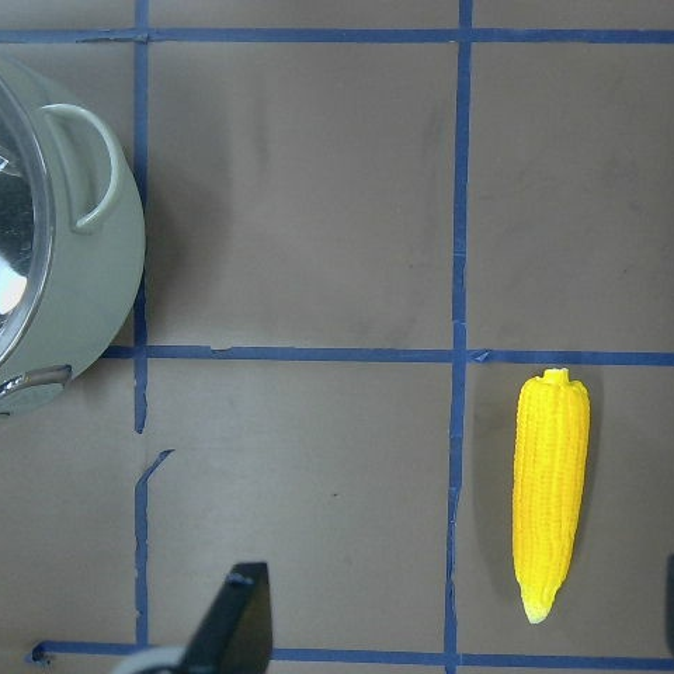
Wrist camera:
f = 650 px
**Question:** What's the forward offset of the corn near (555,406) from the fingertips along the tool axis in cm?
**Answer:** 29

**Question:** I'm aiming for the corn: left or right from here?
**Answer:** right

